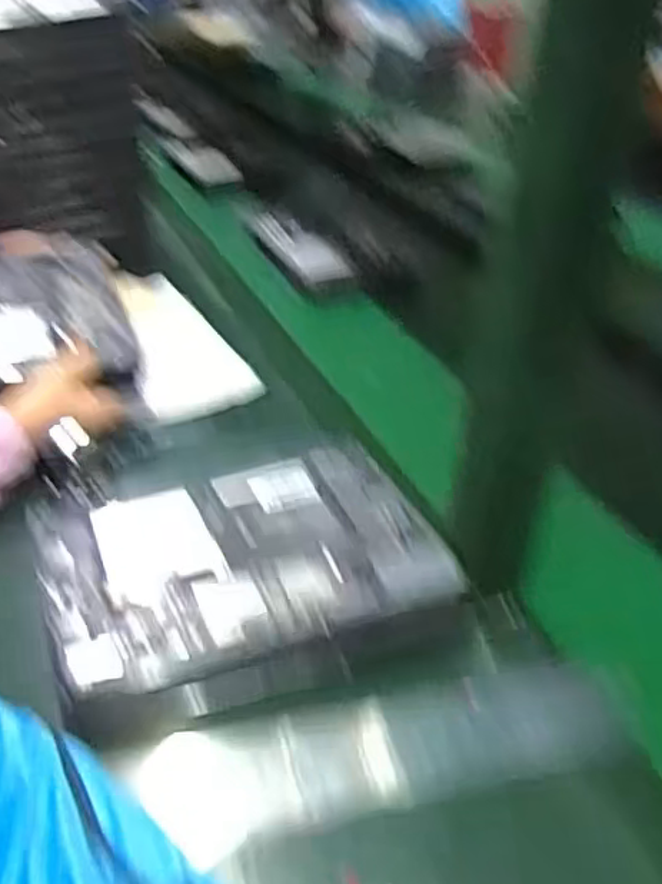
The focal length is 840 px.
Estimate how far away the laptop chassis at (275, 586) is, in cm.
56.8
